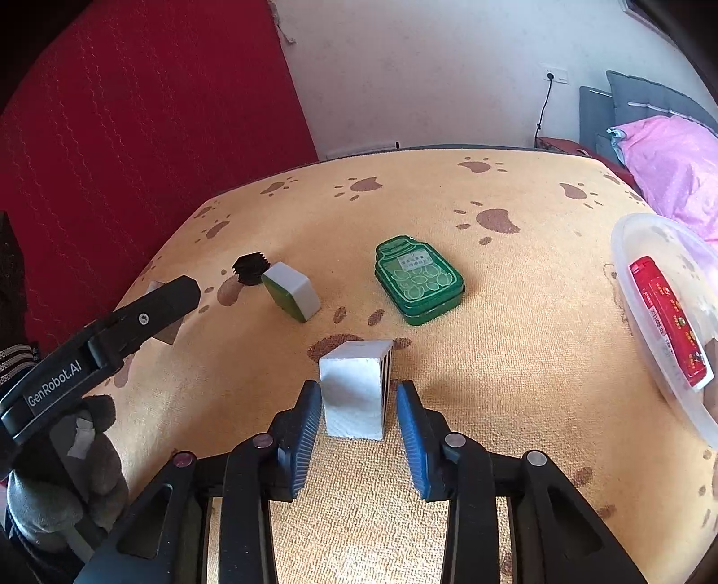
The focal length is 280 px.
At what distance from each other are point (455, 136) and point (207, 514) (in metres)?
1.618

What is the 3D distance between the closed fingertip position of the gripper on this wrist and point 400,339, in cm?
4.5

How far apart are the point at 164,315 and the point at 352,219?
201 mm

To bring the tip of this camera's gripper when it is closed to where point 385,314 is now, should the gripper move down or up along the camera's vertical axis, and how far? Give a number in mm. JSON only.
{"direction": "up", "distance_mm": 38}

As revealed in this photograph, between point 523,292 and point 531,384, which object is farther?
point 523,292

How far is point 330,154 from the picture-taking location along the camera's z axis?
54.45 inches

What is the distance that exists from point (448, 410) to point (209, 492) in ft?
0.364

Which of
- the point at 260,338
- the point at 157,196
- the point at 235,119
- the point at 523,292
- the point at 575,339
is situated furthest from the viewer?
the point at 235,119

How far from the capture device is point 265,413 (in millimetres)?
149

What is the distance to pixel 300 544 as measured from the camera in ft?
0.318

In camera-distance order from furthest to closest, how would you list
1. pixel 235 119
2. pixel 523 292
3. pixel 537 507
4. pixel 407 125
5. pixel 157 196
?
1. pixel 407 125
2. pixel 235 119
3. pixel 157 196
4. pixel 523 292
5. pixel 537 507

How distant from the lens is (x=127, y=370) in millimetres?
205

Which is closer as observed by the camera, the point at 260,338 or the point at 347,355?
the point at 347,355

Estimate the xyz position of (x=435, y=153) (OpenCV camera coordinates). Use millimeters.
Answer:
(110, -242, 349)

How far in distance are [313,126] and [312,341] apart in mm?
1531

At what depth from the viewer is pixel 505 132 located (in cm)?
108.9

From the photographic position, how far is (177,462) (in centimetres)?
6.1

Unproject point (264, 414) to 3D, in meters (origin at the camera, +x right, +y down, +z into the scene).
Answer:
(-0.056, 0.057, 0.149)

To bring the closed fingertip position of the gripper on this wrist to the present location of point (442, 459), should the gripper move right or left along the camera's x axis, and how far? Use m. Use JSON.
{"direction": "right", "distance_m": 0.023}

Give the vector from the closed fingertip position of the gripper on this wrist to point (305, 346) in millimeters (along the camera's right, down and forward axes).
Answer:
(-36, -18, 45)

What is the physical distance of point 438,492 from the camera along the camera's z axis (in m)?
0.062

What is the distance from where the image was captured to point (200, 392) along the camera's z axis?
169 mm

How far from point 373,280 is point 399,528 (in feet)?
0.518

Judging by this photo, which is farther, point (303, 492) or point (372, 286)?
point (372, 286)

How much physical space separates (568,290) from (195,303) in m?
0.231

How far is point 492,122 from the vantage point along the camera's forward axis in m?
1.070

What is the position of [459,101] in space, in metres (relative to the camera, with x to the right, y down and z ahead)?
(0.505, -1.103, 1.033)
